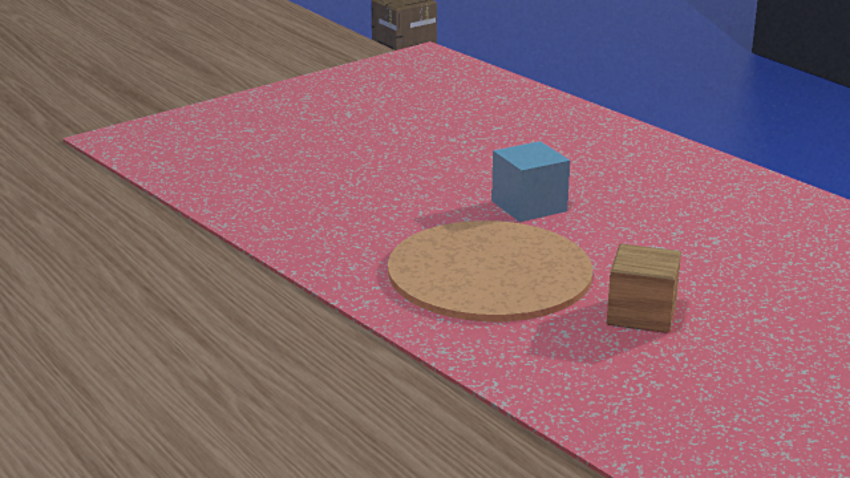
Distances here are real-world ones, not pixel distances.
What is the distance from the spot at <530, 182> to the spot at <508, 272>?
7 cm

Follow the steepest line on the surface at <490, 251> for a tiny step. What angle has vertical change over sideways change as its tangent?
0 deg

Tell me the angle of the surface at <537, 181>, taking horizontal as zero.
90 deg

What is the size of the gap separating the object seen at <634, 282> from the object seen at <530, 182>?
10 cm

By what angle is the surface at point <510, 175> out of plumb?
0 deg

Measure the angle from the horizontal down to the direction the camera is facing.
26 deg

